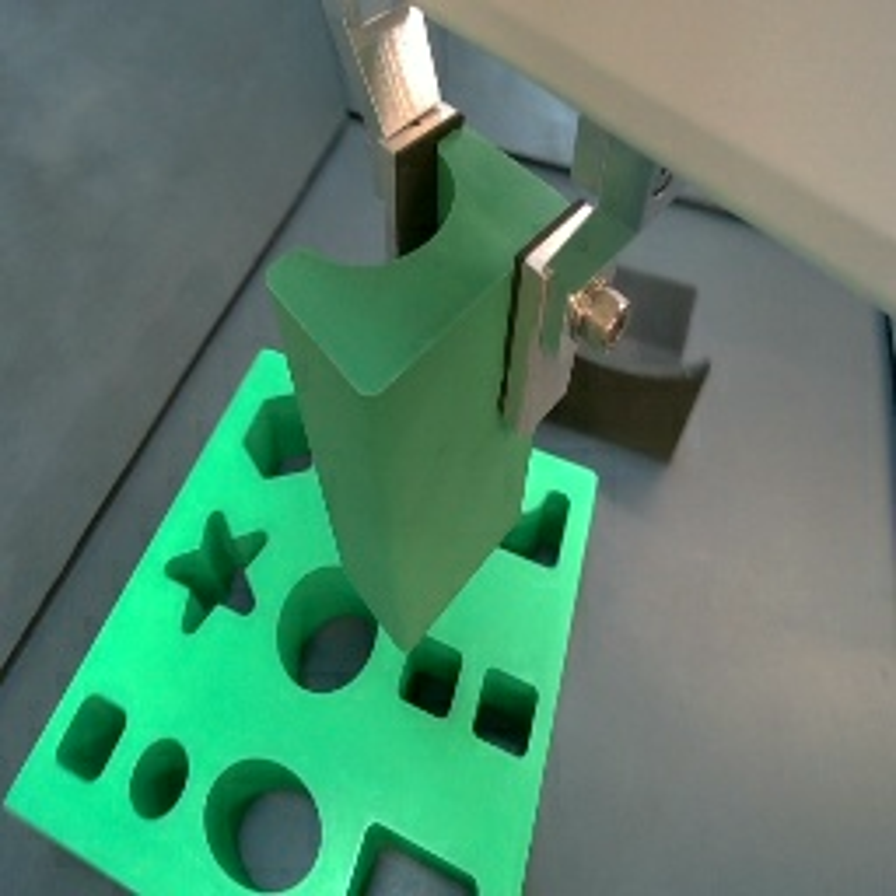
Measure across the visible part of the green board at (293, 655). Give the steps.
Real span ≈ 23.0 cm
Endpoints: (122, 591), (548, 750)
Span in pixels = √((548 − 122)² + (750 − 591)²) = 455 px
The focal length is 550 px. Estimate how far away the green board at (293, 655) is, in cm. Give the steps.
Depth = focal length × real span / span in pixels = 550 × 23.0 / 455 = 27.8 cm
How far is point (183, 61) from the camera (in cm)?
40.2
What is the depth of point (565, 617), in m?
0.285
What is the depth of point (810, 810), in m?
0.287
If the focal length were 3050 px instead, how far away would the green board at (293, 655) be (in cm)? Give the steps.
Depth = focal length × real span / span in pixels = 3050 × 23.0 / 455 = 154.2 cm
